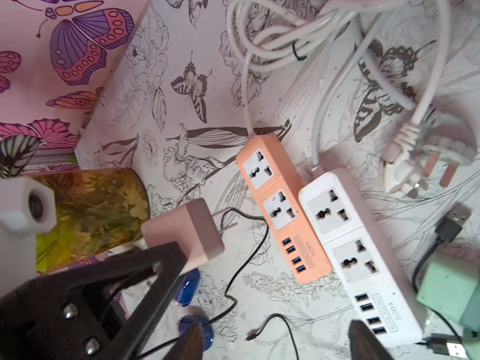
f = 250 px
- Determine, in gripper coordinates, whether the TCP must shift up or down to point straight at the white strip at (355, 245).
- Down.
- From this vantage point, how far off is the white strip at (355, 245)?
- 23.4 centimeters.
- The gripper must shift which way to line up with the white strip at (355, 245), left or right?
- Right.
